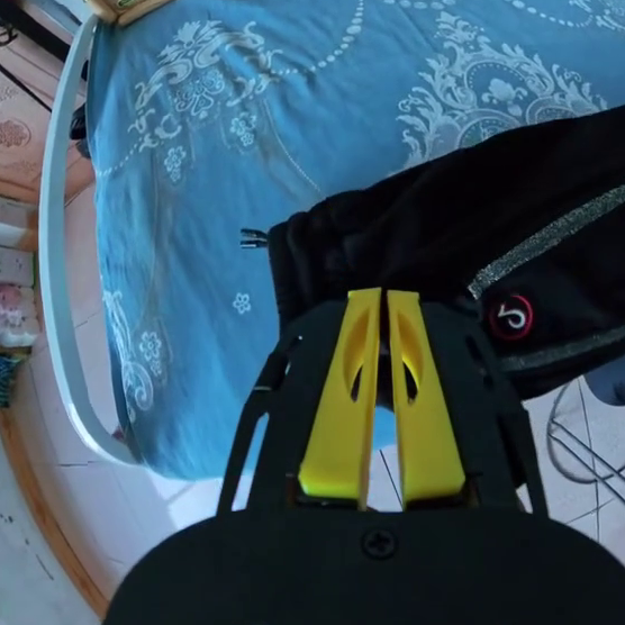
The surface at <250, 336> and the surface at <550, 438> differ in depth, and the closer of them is the surface at <250, 336>.
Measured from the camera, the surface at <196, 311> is 53.3 cm away.
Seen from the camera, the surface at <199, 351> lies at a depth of 52.9 cm.
